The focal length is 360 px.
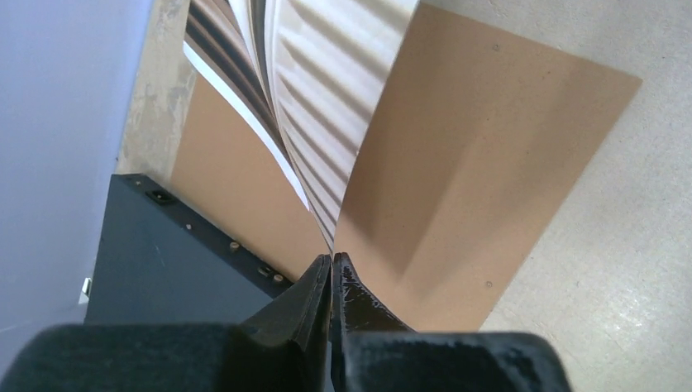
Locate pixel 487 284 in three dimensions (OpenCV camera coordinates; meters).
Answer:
(0.121, 0.076, 0.300)

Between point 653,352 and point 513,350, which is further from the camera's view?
point 653,352

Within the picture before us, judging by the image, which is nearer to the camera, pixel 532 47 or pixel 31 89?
pixel 532 47

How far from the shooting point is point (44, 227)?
521 millimetres

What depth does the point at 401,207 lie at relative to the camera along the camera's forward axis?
0.33 metres

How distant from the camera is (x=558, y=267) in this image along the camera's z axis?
0.904 feet

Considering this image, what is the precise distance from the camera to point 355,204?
1.142 feet

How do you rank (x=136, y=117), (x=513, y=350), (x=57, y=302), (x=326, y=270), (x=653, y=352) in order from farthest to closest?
(x=57, y=302), (x=136, y=117), (x=653, y=352), (x=326, y=270), (x=513, y=350)

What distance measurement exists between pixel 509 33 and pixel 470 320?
24.0 centimetres

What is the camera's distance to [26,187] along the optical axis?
475 millimetres

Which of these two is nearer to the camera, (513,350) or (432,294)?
(513,350)

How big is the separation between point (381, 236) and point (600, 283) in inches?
7.05

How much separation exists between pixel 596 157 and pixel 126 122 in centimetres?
56.7

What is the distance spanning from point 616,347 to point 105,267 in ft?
1.92

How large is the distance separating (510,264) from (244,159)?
0.29 m

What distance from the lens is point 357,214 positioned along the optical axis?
13.72 inches

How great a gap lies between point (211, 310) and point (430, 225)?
0.26 metres

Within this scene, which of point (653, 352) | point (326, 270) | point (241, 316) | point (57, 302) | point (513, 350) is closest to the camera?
point (513, 350)

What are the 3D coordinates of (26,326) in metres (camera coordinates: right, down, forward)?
(-0.514, 0.209, 0.572)

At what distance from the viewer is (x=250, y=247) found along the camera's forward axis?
1.369 feet

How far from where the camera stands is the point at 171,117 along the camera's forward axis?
0.46 m

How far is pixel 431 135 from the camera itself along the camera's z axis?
1.009ft

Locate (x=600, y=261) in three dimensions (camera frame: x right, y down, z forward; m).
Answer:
(0.193, 0.050, 0.262)
